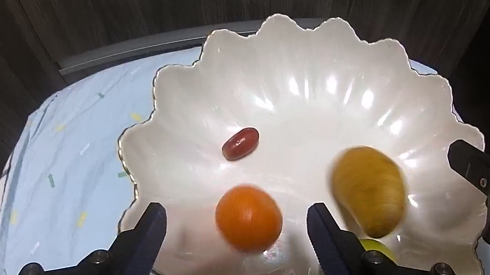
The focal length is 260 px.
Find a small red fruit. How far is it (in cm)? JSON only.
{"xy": [240, 144], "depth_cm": 20.3}
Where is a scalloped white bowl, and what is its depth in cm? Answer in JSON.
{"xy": [140, 146], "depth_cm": 16.3}
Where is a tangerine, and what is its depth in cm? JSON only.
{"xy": [249, 218], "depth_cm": 14.9}
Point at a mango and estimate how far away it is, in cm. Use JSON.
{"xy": [369, 191], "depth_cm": 15.5}
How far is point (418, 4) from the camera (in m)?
0.39
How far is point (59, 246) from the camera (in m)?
0.17
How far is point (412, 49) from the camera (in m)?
0.50
